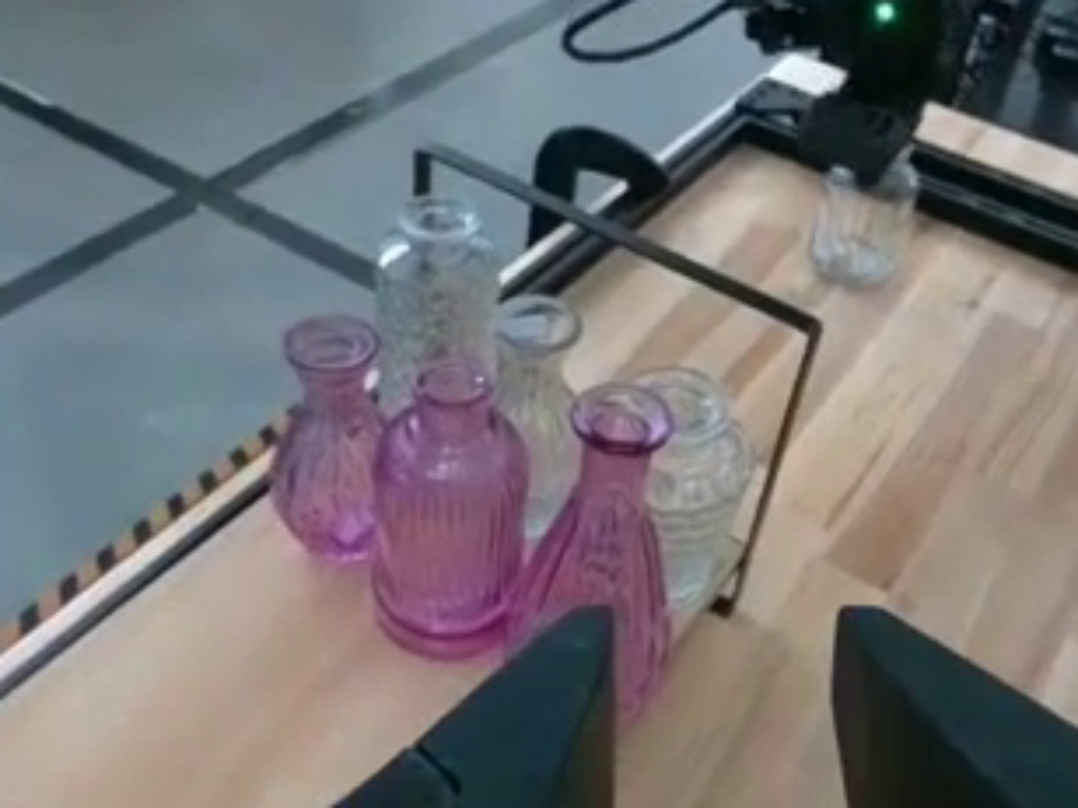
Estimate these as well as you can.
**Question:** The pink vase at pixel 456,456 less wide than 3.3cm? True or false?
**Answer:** false

